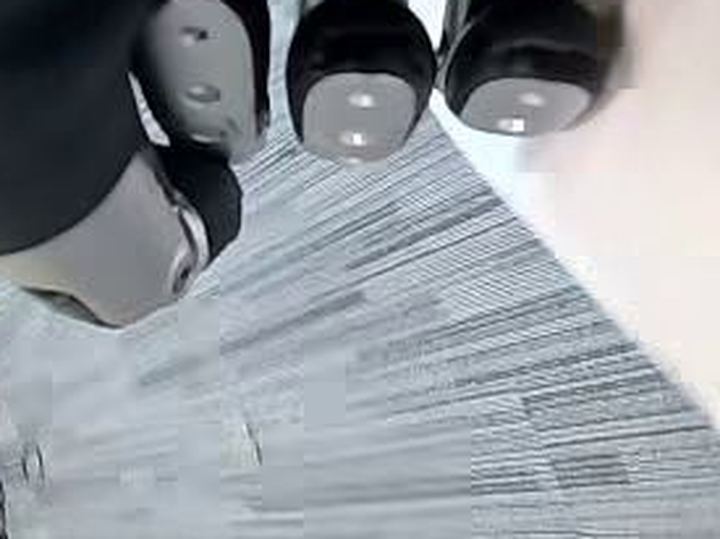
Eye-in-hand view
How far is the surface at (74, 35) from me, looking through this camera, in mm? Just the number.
85

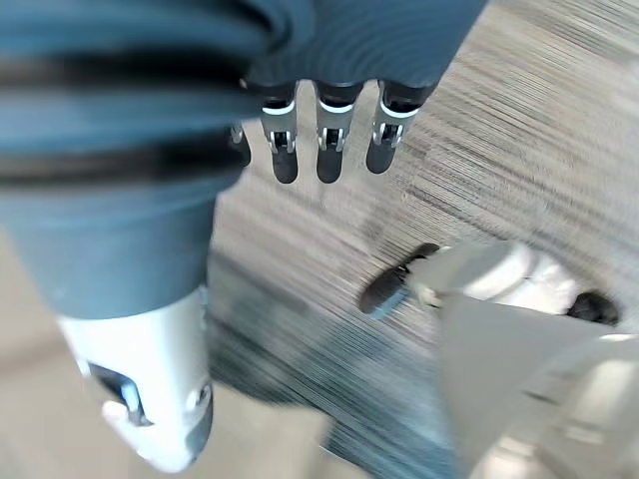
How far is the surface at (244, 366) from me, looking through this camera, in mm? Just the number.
635

